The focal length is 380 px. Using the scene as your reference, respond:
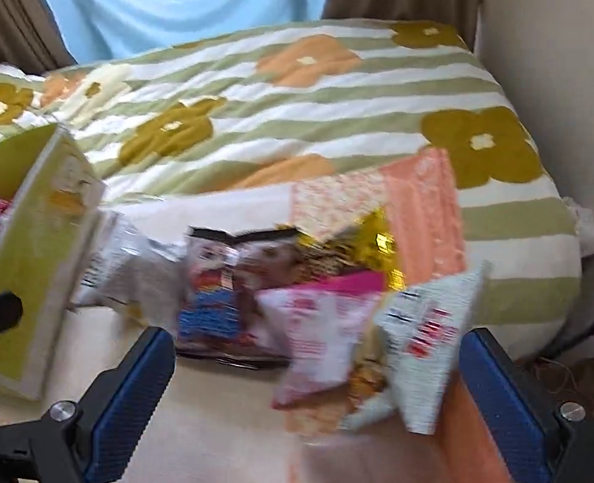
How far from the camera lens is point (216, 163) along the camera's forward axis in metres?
0.725

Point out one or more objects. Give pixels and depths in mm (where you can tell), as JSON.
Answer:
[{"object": "clear flat wrapper", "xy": [374, 472]}, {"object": "pink-and-white bag", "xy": [320, 333], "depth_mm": 270}, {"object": "green cardboard box", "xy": [28, 266], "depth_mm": 306}]

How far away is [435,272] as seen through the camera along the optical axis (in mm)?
305

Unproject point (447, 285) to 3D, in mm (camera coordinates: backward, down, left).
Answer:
(-230, 29, -98)

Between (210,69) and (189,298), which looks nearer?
(189,298)

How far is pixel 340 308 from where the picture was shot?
0.923 ft

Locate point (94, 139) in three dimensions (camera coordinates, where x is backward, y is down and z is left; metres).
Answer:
(-0.909, -0.279, 0.570)

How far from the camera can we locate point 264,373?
1.009ft

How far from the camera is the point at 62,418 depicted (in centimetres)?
6.7

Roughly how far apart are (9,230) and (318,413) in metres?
0.327

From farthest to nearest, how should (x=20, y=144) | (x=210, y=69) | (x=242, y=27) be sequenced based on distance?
(x=242, y=27) → (x=210, y=69) → (x=20, y=144)

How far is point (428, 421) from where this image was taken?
0.554ft

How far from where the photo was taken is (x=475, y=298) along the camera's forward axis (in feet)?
0.700

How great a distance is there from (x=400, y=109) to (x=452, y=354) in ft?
2.317

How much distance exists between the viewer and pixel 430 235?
35.1cm

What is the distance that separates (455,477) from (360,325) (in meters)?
0.135

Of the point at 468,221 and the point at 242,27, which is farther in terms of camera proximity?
the point at 242,27

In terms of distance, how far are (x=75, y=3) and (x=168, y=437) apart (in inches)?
68.81
